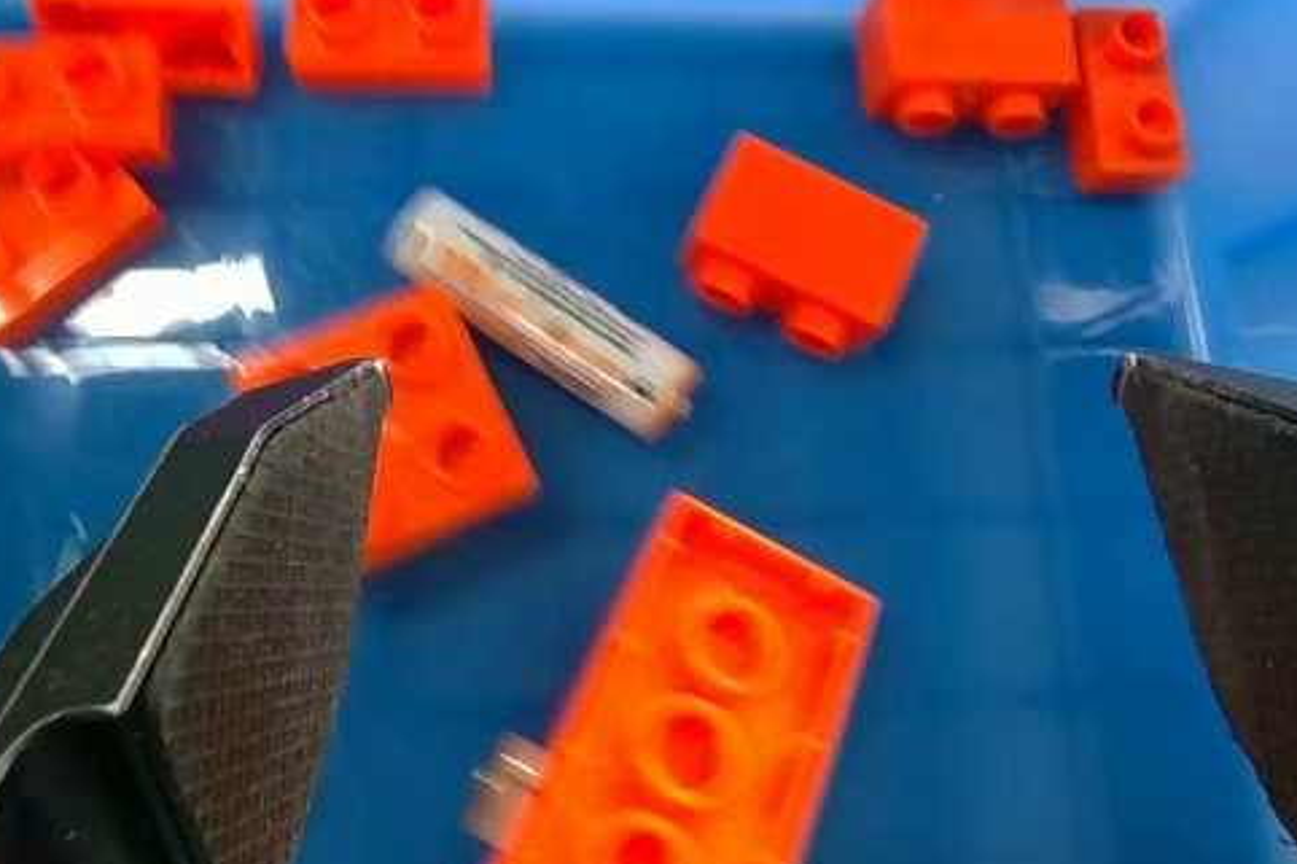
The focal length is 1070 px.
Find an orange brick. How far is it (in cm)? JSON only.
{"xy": [665, 827], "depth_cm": 12.8}
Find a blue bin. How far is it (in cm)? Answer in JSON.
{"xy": [1048, 714], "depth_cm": 15.2}
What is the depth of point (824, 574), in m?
0.145
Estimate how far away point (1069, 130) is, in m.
0.183
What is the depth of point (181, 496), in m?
0.068
